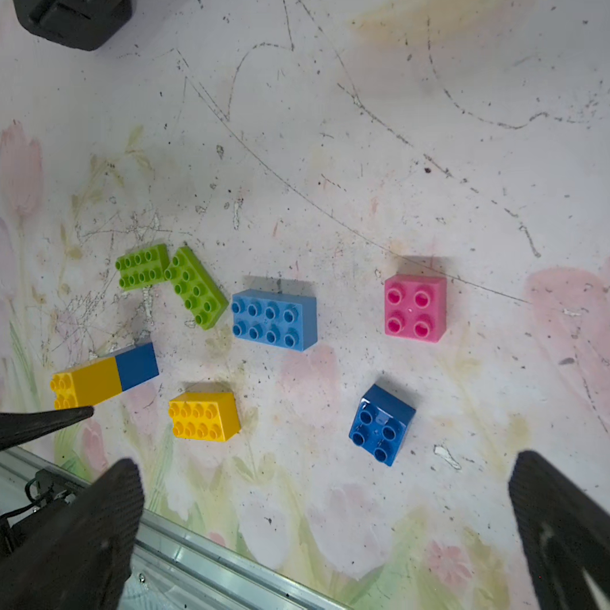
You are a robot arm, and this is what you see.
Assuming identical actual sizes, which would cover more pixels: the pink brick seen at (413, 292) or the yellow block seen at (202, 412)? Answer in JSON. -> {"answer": "the pink brick"}
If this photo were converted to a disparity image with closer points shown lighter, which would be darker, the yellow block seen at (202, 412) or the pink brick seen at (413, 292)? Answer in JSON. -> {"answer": "the yellow block"}
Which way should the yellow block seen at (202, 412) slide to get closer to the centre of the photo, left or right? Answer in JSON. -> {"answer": "right"}
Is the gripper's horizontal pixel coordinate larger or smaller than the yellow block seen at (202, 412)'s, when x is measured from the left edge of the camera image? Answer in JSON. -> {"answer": "larger"}
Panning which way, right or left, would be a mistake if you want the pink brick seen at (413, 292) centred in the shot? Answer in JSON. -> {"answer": "left"}
